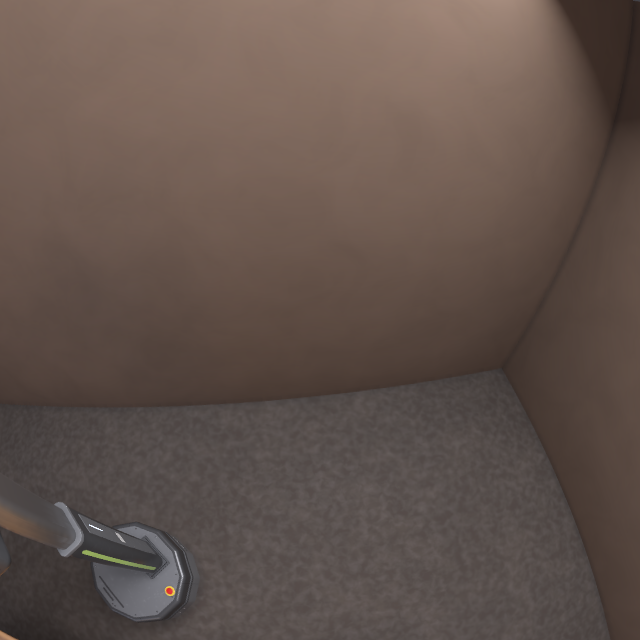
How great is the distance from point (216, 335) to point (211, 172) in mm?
823

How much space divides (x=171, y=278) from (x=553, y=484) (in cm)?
253.7

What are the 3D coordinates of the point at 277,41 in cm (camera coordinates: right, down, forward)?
(-13.2, -86.5, 73.2)

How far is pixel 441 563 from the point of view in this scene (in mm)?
1281

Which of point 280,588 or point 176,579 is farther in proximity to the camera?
point 280,588

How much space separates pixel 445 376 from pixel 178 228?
6.379 feet

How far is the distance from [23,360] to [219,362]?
4.548ft

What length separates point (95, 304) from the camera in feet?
4.25

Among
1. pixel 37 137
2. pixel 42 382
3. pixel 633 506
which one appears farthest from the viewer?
pixel 42 382

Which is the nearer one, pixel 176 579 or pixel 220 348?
pixel 176 579

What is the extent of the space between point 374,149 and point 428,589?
6.677 feet

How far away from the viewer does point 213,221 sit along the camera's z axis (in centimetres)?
114.6

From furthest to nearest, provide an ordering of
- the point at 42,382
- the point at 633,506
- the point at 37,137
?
the point at 42,382 → the point at 633,506 → the point at 37,137

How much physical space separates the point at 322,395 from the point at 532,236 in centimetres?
159.6

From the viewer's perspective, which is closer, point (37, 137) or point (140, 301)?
point (37, 137)

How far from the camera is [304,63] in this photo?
797mm

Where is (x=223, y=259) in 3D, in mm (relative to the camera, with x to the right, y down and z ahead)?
(-397, -249, 1271)

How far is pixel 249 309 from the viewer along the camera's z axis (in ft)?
4.85

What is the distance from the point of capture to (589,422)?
1.36m

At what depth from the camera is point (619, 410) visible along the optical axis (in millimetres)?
1145

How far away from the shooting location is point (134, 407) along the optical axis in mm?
1905

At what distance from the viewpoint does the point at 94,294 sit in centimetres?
125.6

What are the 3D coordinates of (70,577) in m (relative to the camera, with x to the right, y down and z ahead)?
(-1.413, 1.458, 1.001)
